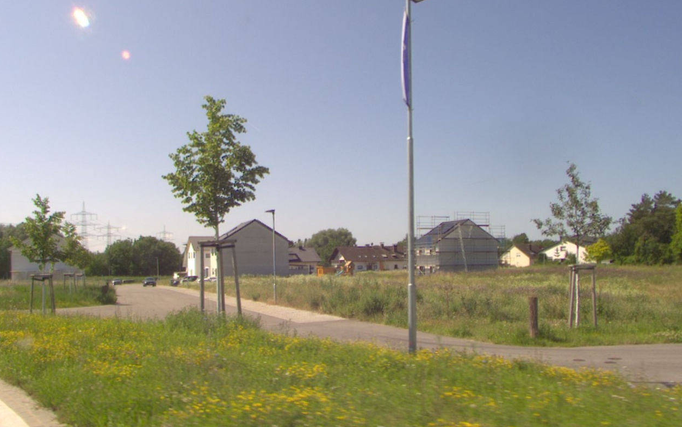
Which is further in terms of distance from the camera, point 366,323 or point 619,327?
point 366,323

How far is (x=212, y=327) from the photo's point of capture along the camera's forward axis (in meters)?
9.25

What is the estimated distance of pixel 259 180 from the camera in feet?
33.1

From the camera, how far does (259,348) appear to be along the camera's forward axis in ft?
24.6

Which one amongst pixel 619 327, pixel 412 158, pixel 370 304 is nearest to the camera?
pixel 412 158

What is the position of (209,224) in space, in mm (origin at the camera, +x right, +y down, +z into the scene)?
(-2573, 200, 10226)

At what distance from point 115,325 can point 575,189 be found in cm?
1208

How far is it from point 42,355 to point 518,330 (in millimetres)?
10770

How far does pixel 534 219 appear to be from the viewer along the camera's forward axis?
15.4 m

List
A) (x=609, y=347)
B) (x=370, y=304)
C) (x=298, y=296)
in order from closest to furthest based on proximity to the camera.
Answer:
(x=609, y=347) → (x=370, y=304) → (x=298, y=296)

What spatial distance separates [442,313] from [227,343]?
1213 centimetres

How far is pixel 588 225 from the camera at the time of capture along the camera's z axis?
49.9ft

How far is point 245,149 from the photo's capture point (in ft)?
31.7

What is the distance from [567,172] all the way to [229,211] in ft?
31.9

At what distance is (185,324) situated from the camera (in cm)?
941

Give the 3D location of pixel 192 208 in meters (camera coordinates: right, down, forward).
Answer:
(-2.84, -0.10, 9.98)

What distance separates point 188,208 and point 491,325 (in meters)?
8.46

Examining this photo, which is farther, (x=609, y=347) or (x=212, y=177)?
(x=609, y=347)

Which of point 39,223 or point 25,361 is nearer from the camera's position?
point 25,361

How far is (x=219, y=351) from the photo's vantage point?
24.8 ft

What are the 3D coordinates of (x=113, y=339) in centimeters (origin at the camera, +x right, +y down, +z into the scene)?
(-363, 192, 810)

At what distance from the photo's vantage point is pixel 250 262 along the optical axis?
75.3 m

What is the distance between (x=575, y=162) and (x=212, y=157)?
1030 centimetres
